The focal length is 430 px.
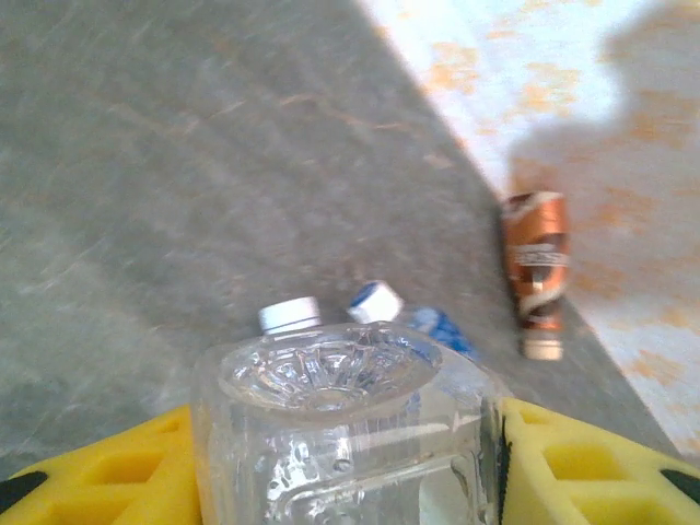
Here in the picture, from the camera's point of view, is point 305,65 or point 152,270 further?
point 305,65

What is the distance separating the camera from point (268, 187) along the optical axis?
308 millimetres

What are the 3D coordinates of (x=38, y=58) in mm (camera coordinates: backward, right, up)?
(-242, -174, 116)

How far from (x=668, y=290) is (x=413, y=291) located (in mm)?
295

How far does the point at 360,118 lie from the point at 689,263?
0.353 meters

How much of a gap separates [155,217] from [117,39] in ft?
0.394

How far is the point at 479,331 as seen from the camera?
40.0 centimetres

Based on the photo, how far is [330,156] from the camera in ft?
1.150

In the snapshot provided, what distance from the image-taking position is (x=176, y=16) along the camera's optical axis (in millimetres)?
301

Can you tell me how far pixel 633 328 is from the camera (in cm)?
49.8

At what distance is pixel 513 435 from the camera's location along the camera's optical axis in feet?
0.247

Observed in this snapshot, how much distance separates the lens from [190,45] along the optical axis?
0.989ft

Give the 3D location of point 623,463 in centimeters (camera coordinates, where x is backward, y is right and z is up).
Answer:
(-6.8, 4.4, -3.2)

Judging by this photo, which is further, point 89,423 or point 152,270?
point 152,270

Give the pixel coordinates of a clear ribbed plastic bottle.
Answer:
(329, 377)

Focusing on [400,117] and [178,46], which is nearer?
[178,46]

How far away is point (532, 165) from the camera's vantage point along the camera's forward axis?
44.5 centimetres
